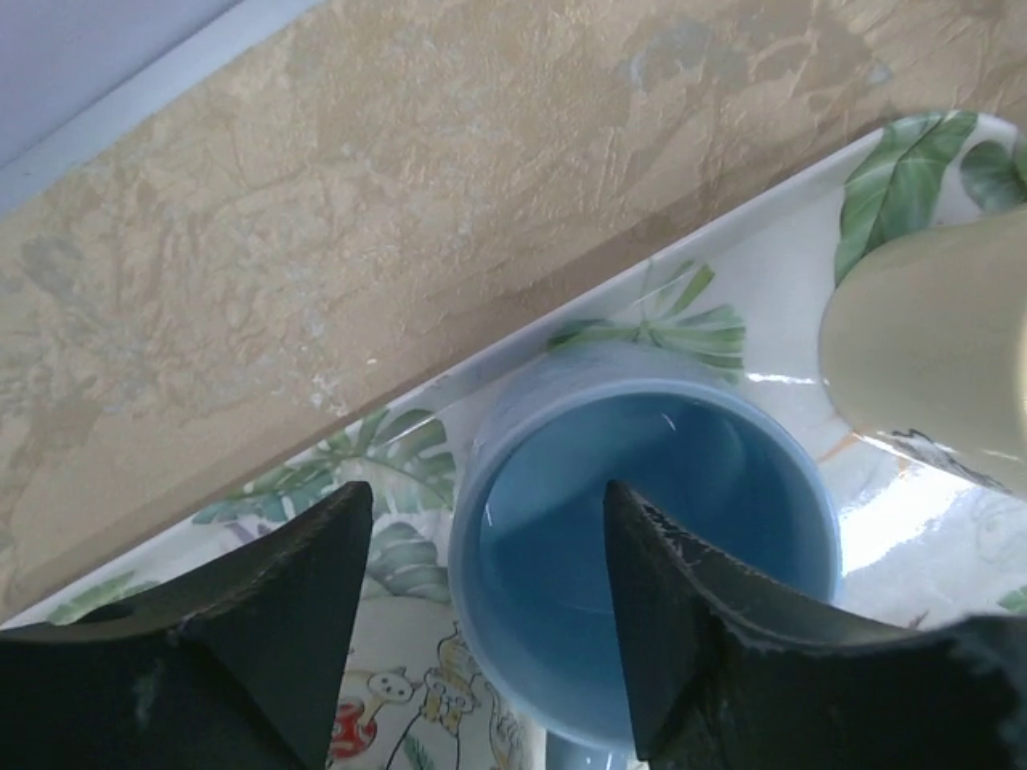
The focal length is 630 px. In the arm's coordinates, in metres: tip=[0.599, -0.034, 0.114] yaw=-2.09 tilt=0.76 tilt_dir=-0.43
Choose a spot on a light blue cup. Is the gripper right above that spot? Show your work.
Light blue cup: at (548, 610)
Going straight down, the gripper lands at: (487, 495)
Gap right in the image: about 0.013 m
Gap up in the image: about -0.058 m
Image right, in the arm's axes = (cos(yaw), sin(yaw)) = (cos(-2.09), sin(-2.09)) = (-0.496, -0.868)
Image up, in the arm's axes = (-sin(yaw), cos(yaw)) = (0.868, -0.496)
Move = gap right * image right + gap up * image up = 0.013 * (-0.496, -0.868) + (-0.058) * (0.868, -0.496) = (-0.057, 0.017) m
New position = tip + move = (0.599, -0.034) + (-0.057, 0.017) = (0.542, -0.017) m
Length of the move = sqrt((-0.057)^2 + 0.017^2) = 0.059 m
Lined up (within 0.02 m)? 0.059 >= 0.02, so no
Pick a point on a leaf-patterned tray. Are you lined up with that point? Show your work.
Leaf-patterned tray: at (732, 297)
Going straight down, the gripper lands at: (487, 495)
Gap right in the image: about 0.076 m
Gap up in the image: about 0.052 m
Image right, in the arm's axes = (cos(yaw), sin(yaw)) = (cos(-2.09), sin(-2.09)) = (-0.496, -0.868)
Image up, in the arm's axes = (-sin(yaw), cos(yaw)) = (0.868, -0.496)
Move = gap right * image right + gap up * image up = 0.076 * (-0.496, -0.868) + 0.052 * (0.868, -0.496) = (0.007, -0.092) m
New position = tip + move = (0.599, -0.034) + (0.007, -0.092) = (0.606, -0.126) m
Length of the move = sqrt(0.007^2 + (-0.092)^2) = 0.092 m
Lined up (within 0.02 m)? 0.092 >= 0.02, so no
